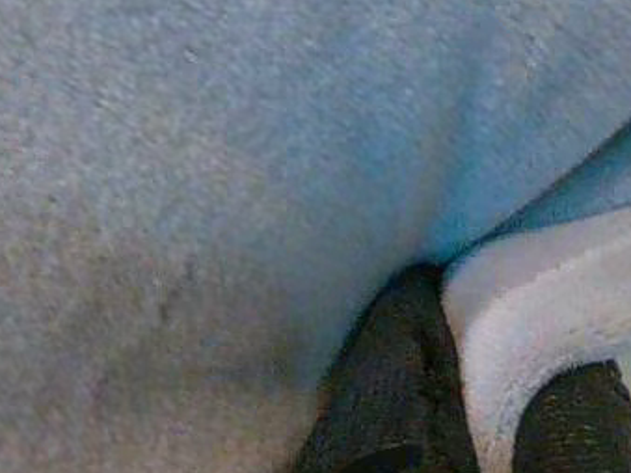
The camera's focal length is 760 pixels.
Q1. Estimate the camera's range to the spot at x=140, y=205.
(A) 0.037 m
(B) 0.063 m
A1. B

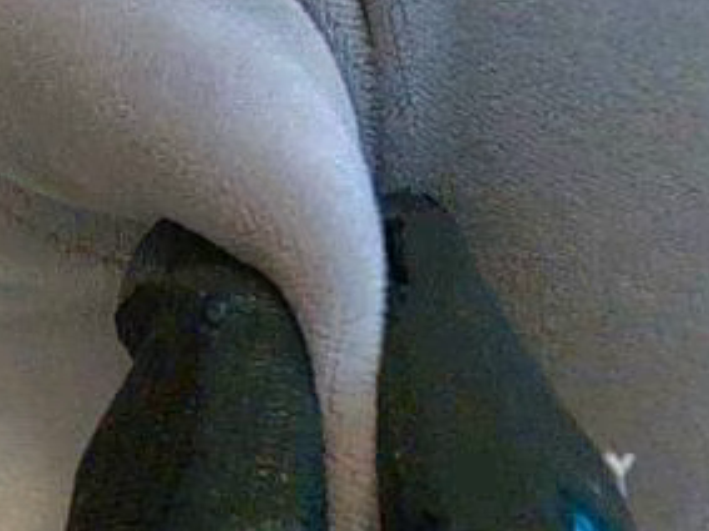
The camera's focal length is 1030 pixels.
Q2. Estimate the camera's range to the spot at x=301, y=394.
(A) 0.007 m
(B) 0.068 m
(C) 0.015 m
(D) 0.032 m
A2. B

